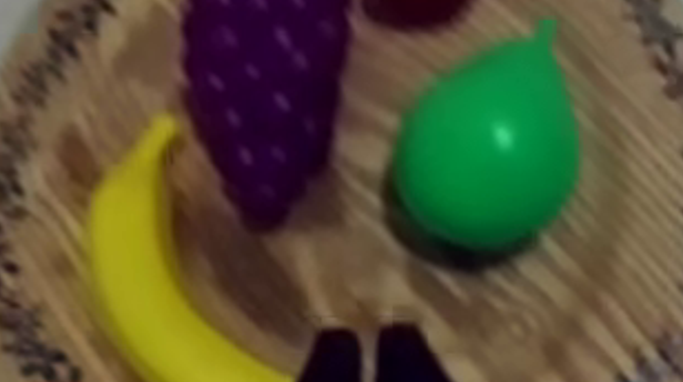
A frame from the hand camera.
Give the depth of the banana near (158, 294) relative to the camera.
Approx. 30.3 cm

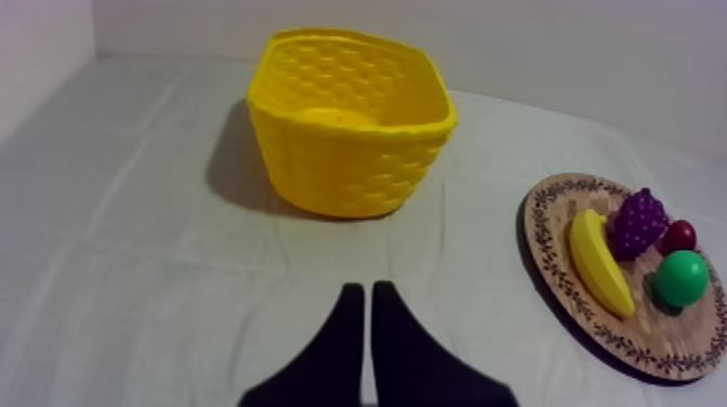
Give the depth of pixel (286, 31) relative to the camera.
Approx. 46.9 cm

